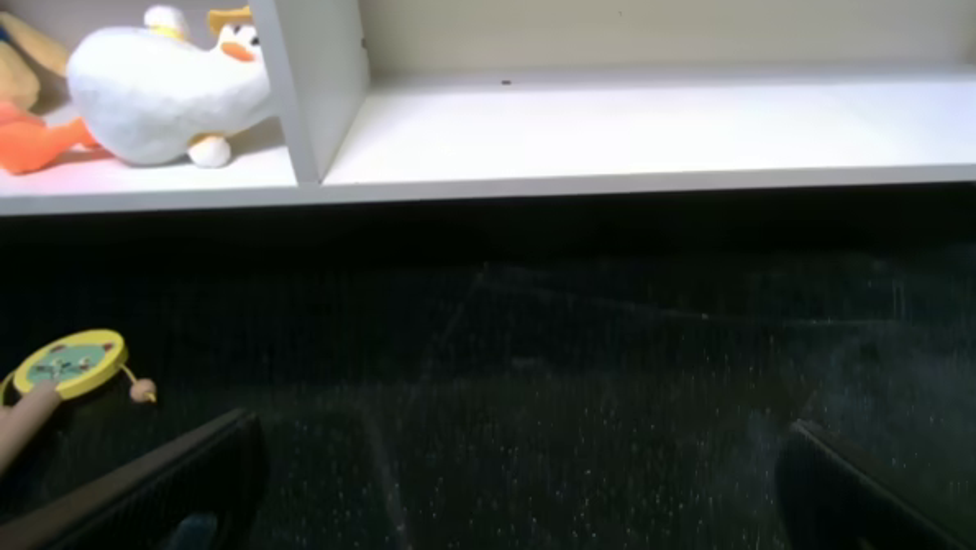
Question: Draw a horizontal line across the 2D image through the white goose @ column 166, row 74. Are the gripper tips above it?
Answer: No.

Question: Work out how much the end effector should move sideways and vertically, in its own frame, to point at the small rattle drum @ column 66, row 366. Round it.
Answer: Shift 25 centimetres left and 12 centimetres down.

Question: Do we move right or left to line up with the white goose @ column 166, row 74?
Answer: Left, judging by the image.

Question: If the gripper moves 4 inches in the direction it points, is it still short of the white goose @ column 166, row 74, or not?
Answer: Yes.

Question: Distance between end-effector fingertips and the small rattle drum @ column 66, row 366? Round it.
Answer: My estimate: 32 centimetres.

